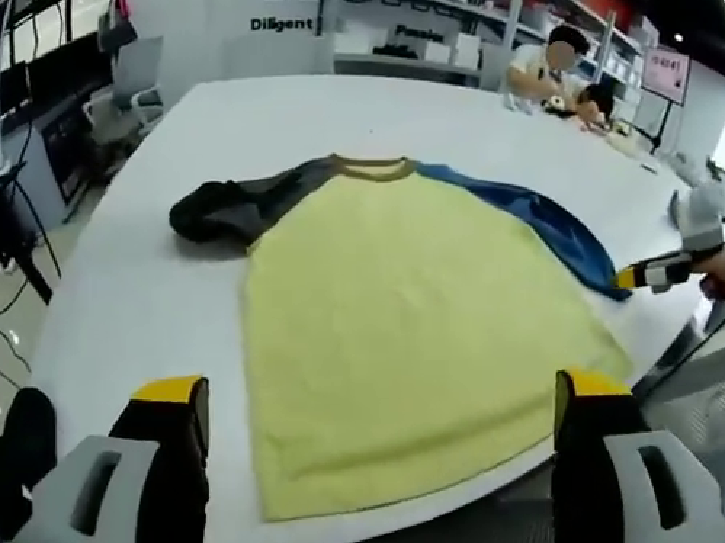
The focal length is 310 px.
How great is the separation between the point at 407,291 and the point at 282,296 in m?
0.116

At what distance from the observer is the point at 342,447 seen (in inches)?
7.32

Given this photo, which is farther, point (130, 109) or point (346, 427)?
point (130, 109)

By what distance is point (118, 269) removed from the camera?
26.3 cm

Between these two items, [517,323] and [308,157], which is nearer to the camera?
[517,323]

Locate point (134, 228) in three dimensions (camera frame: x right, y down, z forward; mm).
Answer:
(-289, -46, 309)

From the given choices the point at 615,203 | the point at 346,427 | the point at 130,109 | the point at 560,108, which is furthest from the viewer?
the point at 130,109

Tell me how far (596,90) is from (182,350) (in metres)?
2.419

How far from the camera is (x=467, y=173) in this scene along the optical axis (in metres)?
0.482

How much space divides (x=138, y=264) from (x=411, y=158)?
441 millimetres

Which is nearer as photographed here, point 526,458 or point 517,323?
point 526,458

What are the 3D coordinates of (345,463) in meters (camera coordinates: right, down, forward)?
(-0.012, 0.130, 0.178)

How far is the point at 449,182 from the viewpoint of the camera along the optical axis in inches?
17.28

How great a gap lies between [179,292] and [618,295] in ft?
1.706

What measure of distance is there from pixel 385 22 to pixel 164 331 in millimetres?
2966

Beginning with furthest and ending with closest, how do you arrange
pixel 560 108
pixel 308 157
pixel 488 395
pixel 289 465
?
pixel 560 108 > pixel 308 157 > pixel 488 395 > pixel 289 465

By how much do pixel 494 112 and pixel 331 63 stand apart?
674 millimetres

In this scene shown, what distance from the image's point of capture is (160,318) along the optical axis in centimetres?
23.6

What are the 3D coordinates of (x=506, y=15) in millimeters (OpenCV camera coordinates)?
(1323, -2306, 1844)

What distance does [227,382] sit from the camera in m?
0.211

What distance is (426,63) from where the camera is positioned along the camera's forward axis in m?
1.943

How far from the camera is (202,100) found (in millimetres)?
678

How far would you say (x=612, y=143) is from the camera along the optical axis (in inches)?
37.72
